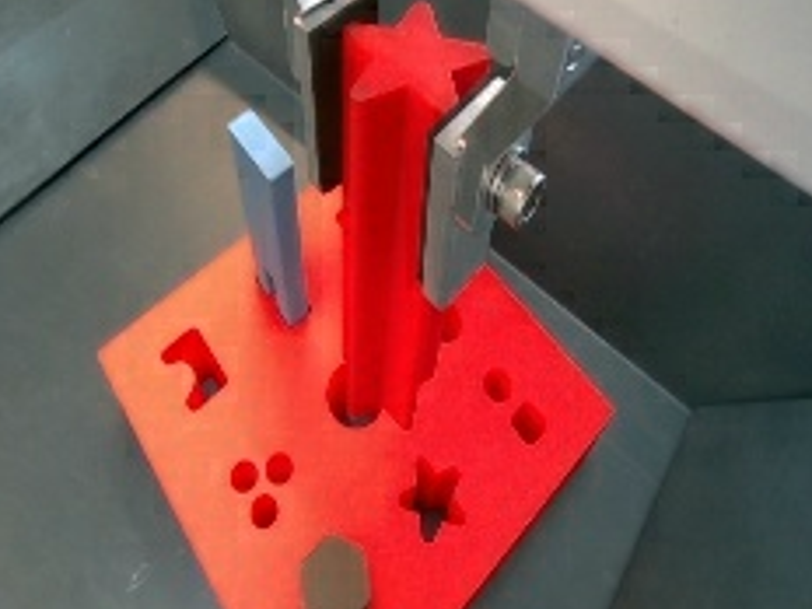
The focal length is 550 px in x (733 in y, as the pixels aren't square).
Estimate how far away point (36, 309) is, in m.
0.41
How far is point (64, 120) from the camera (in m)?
0.47
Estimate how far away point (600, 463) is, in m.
0.37
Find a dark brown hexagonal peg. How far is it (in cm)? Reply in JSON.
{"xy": [337, 572], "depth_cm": 24.1}
